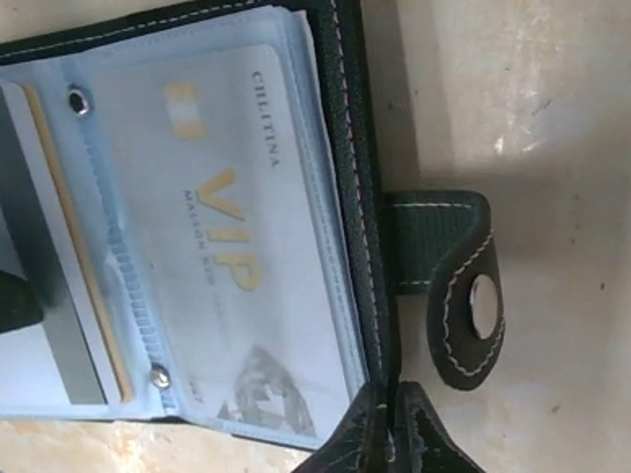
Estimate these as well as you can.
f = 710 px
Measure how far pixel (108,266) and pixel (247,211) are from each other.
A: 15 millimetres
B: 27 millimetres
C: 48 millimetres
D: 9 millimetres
C
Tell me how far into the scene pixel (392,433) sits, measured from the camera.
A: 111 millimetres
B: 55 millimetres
A
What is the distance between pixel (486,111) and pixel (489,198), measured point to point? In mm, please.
17 millimetres
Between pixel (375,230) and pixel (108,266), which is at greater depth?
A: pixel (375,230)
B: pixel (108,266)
B
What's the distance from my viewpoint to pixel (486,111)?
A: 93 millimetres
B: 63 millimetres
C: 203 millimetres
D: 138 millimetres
D
